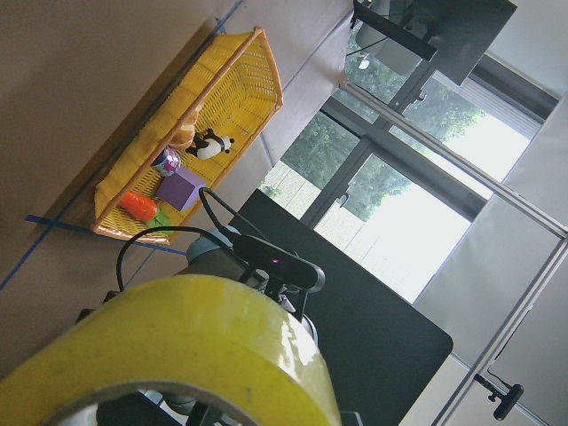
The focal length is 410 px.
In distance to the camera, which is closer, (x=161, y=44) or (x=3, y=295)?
(x=161, y=44)

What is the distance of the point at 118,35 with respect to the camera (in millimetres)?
492

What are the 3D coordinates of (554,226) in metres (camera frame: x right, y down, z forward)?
(0.865, 0.036, 1.320)

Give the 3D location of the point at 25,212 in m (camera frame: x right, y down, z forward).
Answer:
(-0.348, -0.004, 0.552)

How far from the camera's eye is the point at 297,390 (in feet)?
0.342

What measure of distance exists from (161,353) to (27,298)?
716mm

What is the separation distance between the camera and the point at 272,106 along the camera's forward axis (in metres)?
0.890

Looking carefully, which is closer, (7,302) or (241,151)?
(7,302)

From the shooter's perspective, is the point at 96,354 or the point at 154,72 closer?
the point at 96,354

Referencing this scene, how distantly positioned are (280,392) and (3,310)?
0.714 m

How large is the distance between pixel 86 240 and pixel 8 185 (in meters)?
0.244

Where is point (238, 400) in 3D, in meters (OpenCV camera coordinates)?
(-0.011, 0.045, 0.100)

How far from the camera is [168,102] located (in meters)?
0.645

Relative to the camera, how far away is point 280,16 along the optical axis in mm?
803

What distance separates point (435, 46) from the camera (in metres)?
1.275

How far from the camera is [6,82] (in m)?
0.409

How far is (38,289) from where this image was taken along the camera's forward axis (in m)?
0.700

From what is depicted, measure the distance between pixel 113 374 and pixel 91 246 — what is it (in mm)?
726

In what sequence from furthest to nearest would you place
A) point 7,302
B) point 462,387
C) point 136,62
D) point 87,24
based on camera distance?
point 462,387 → point 7,302 → point 136,62 → point 87,24

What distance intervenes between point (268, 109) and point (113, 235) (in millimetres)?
424

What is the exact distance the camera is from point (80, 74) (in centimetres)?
48.3

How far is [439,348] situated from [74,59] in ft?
7.483

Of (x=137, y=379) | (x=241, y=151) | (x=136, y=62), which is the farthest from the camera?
(x=241, y=151)
